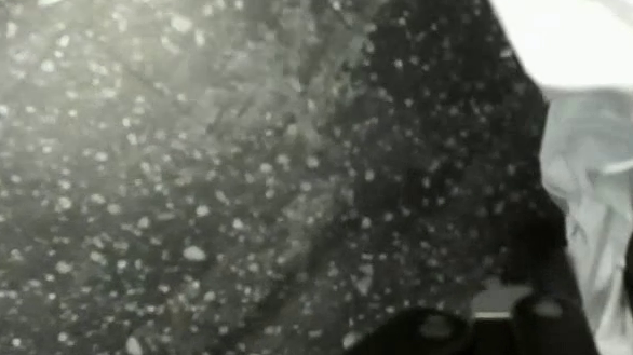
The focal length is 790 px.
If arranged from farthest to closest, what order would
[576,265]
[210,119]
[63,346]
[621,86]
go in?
1. [63,346]
2. [210,119]
3. [576,265]
4. [621,86]

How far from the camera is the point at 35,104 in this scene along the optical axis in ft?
0.54

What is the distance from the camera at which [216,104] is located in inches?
6.29

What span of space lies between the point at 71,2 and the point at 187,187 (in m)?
0.04

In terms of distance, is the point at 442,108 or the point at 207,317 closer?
the point at 442,108

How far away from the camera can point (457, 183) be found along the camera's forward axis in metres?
0.16

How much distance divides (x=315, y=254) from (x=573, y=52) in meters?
0.08

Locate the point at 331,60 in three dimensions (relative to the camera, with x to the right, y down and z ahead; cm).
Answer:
(0.3, -2.3, 15.4)

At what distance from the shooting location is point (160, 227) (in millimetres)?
170

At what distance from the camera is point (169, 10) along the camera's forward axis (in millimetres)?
154

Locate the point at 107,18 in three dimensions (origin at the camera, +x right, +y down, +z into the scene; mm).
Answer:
(-39, -30, 156)

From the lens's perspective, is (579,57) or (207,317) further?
(207,317)

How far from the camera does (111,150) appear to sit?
165 millimetres

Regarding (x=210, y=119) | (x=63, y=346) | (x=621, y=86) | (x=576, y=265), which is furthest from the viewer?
(x=63, y=346)

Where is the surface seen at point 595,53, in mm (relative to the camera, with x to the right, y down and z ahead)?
(41, -18, 111)

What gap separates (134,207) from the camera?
16.9 cm

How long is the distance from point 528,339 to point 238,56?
0.08 m

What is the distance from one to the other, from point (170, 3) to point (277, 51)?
0.02 meters

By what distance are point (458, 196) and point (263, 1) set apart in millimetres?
55

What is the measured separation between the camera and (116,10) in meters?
0.15

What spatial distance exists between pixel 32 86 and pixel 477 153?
0.286ft

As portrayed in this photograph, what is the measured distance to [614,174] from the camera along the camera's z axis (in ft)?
0.43
